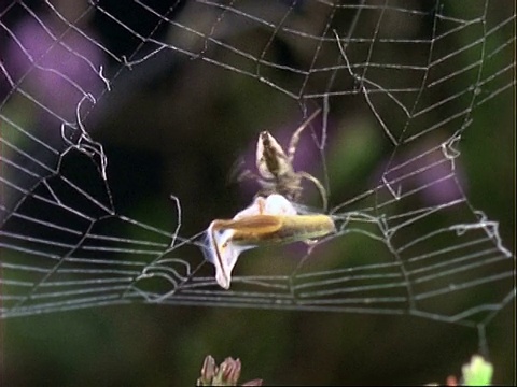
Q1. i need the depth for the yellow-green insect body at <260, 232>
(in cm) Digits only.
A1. 14.9

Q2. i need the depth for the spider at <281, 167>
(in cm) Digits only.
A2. 16.9

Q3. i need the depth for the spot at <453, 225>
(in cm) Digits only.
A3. 20.4

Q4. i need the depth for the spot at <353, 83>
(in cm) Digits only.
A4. 18.2

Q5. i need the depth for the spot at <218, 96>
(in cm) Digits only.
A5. 18.0

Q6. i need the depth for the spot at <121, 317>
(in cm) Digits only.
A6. 18.7

